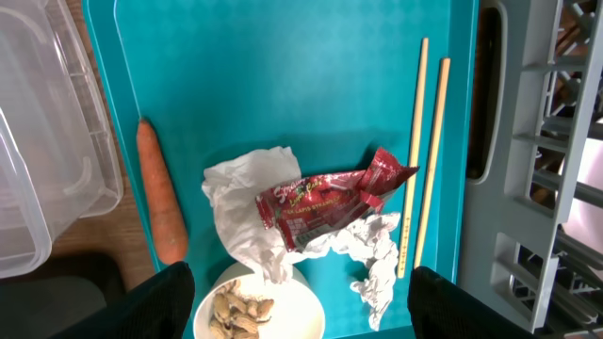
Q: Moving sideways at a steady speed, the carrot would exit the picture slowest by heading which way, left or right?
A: Right.
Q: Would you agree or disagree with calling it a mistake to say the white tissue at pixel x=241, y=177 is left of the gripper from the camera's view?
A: Disagree.
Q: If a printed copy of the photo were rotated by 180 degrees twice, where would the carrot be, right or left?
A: Left.
